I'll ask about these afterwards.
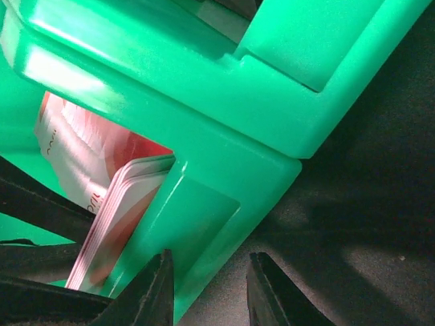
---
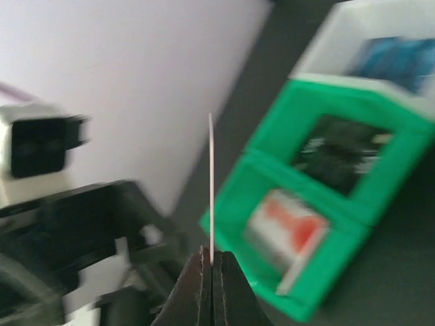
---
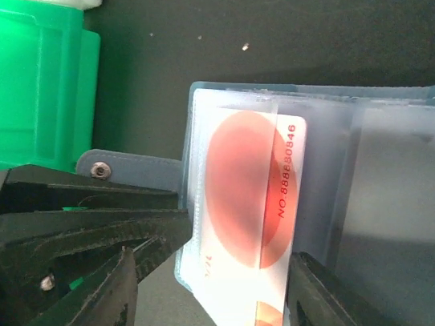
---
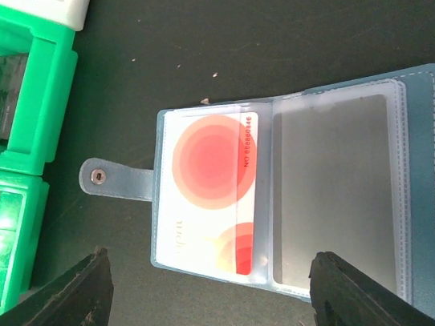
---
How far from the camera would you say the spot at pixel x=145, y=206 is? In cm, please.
21.7

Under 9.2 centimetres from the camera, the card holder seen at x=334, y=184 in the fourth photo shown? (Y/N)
N

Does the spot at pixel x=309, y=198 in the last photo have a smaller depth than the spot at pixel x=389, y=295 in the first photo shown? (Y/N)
N

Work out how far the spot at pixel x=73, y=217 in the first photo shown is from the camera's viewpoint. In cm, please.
10.3

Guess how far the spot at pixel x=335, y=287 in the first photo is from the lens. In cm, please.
9.9

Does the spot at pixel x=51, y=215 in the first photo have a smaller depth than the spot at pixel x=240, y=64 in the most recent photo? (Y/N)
Y

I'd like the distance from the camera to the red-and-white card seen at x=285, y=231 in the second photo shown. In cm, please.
40.9

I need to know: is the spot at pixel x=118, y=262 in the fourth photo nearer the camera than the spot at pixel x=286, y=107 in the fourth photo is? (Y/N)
N

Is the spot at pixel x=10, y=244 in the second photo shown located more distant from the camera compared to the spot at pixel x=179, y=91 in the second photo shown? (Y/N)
N

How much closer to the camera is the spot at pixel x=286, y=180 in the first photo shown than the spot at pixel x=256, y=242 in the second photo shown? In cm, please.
36.0

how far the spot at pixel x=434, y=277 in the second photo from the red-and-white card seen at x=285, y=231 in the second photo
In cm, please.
16.2

